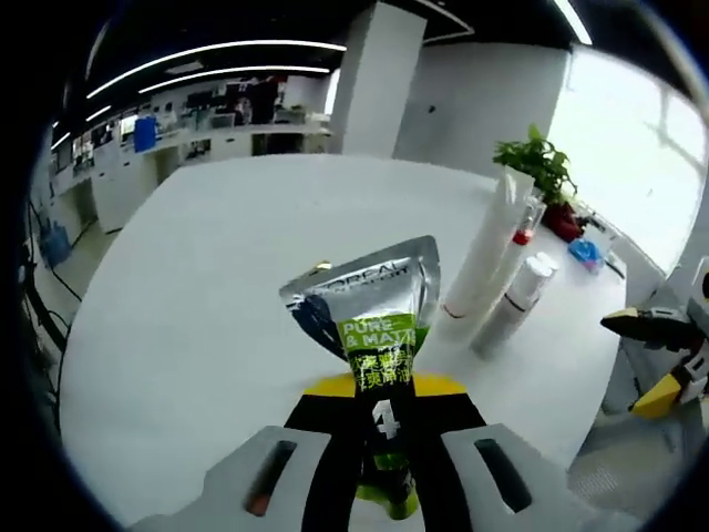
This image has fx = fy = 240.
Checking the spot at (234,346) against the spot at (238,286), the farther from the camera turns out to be the spot at (238,286).
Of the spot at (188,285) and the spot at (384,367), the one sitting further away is the spot at (188,285).
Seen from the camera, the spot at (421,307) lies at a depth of 0.126 m.
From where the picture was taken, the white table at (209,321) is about 0.198 m away.
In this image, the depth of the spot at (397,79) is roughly 1.999 m.
